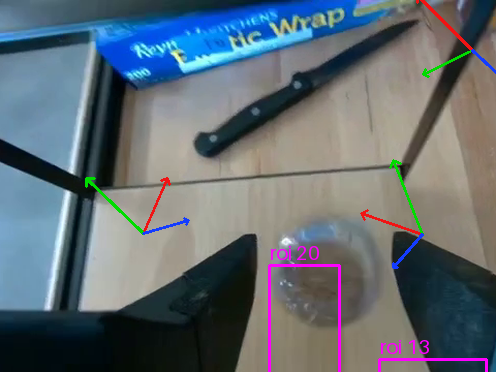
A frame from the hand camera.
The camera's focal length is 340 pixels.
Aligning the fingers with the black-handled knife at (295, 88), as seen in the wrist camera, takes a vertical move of 4 centimetres up.
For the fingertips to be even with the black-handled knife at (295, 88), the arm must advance 19 centimetres.
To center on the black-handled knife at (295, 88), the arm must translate left.
